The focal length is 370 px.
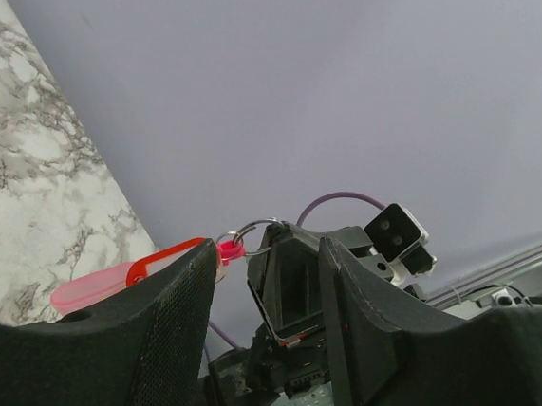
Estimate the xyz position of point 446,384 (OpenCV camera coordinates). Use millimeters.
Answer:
(20, 21, 42)

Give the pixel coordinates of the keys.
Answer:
(168, 255)

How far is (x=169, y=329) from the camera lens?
0.276 feet

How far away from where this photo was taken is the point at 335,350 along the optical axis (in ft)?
0.33

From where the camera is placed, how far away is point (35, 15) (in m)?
0.60

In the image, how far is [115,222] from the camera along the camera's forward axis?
0.59m

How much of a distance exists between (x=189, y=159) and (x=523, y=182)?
0.68 m

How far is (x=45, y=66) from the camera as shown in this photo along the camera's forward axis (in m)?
0.58

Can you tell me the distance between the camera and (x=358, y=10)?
63.0cm

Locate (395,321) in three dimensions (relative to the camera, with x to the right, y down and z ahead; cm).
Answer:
(2.3, 2.2, 6.7)

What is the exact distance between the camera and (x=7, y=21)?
0.53m

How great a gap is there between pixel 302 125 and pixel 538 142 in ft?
1.60

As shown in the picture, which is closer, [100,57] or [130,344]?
[130,344]

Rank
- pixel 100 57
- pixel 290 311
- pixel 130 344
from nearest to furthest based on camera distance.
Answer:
pixel 130 344
pixel 290 311
pixel 100 57

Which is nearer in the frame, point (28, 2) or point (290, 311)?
point (290, 311)

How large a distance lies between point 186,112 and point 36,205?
0.31 metres

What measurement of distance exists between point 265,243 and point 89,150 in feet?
1.63

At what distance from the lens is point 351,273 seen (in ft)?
0.33

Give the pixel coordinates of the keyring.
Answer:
(231, 248)
